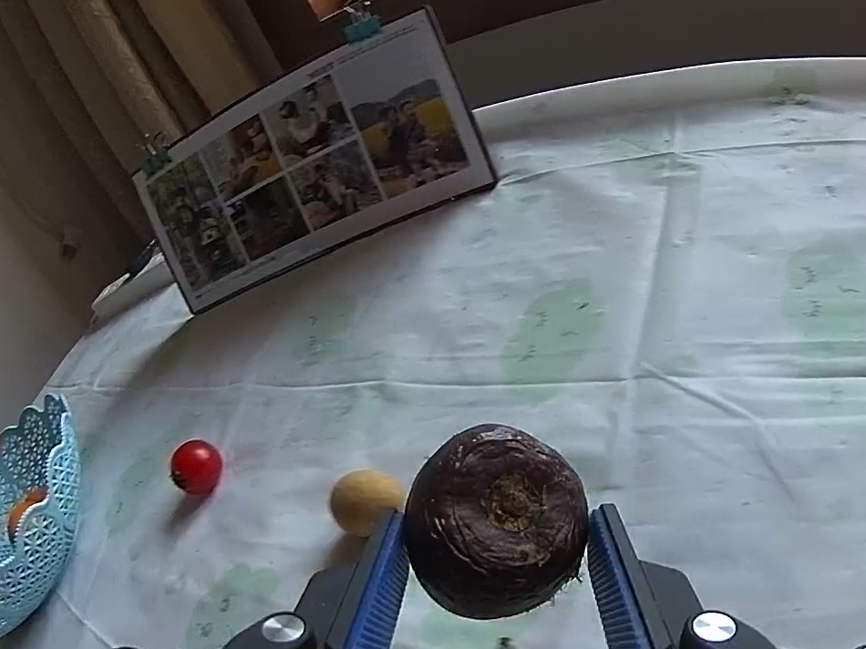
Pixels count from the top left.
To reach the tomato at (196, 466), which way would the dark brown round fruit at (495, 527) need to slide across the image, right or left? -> left
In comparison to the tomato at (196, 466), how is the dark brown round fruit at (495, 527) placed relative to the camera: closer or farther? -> closer
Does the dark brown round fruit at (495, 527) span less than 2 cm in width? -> no
